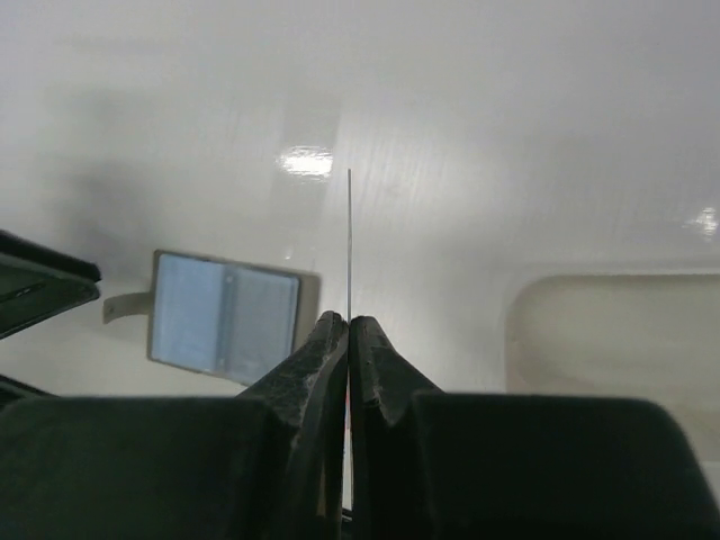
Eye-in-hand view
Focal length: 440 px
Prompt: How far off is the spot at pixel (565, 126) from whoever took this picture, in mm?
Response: about 299 mm

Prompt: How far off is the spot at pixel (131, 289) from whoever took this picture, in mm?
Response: about 407 mm

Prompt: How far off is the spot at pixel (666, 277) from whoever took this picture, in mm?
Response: about 288 mm

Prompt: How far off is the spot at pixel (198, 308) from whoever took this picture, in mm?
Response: about 376 mm

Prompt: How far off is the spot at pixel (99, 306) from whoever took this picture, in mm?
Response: about 420 mm

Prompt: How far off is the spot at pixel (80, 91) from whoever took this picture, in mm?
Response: about 410 mm

